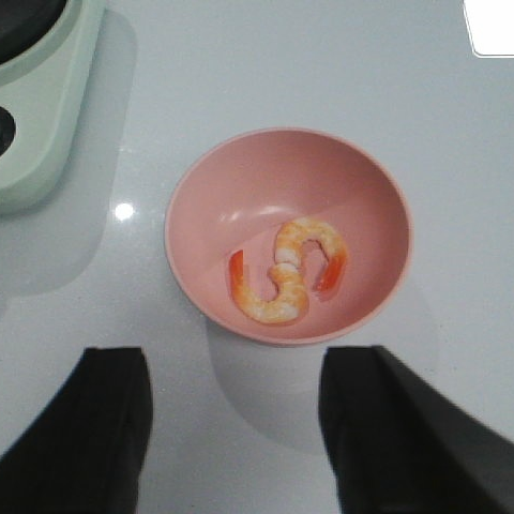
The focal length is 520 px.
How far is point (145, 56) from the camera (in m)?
0.440
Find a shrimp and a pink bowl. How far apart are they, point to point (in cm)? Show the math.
Shrimp: at (286, 307), depth ≈ 29.6 cm
Pink bowl: at (267, 177), depth ≈ 32.5 cm
Gap in the image plane ≈ 7.8 cm
Depth gap = 32.5 - 29.6 = 2.9 cm
Distance = sqrt(gap in the image plane^2 + depth gap^2) = sqrt(7.8^2 + 2.9^2) = 8.3 cm
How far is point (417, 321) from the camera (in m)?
0.313
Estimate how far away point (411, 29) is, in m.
0.434
